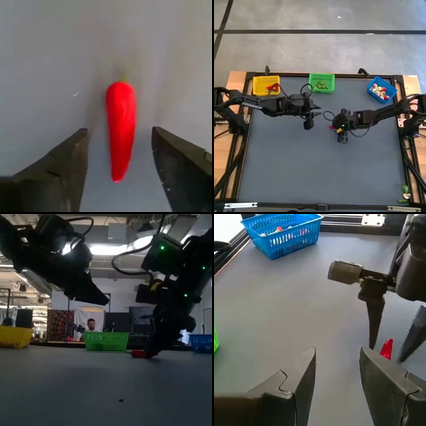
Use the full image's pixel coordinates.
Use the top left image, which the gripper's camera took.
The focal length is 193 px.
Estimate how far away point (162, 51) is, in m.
0.128
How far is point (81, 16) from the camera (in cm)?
12.8
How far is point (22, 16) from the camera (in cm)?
12.6
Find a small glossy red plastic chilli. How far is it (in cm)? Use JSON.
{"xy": [121, 129], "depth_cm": 10.6}
